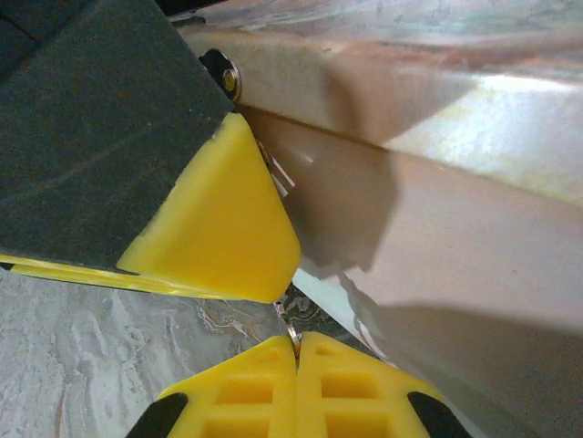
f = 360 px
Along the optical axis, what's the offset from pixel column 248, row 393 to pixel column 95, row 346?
It's 10.4cm deeper.
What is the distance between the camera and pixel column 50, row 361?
17.7cm.
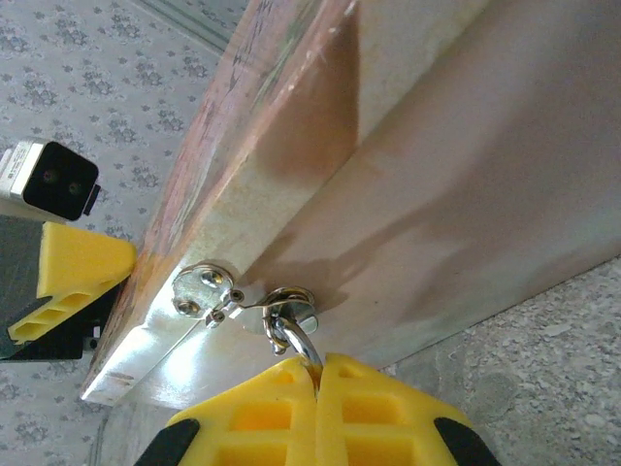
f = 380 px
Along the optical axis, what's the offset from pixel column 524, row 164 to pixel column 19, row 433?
It's 55.0cm deeper.
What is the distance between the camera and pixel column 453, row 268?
8.8cm.
